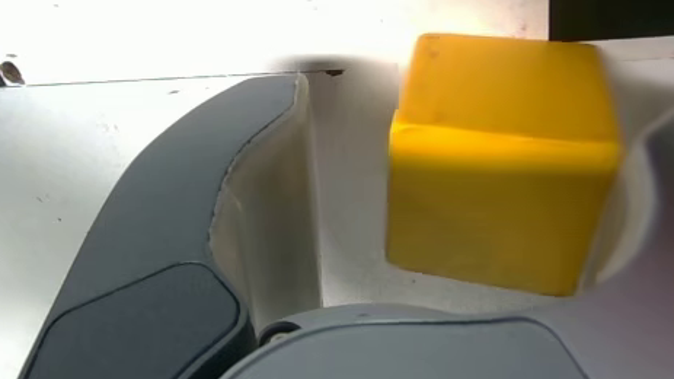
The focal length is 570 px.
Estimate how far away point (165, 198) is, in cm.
8.7
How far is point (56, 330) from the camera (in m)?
0.069
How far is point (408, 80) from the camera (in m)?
0.119
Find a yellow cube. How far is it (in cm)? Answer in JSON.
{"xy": [507, 150], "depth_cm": 10.0}
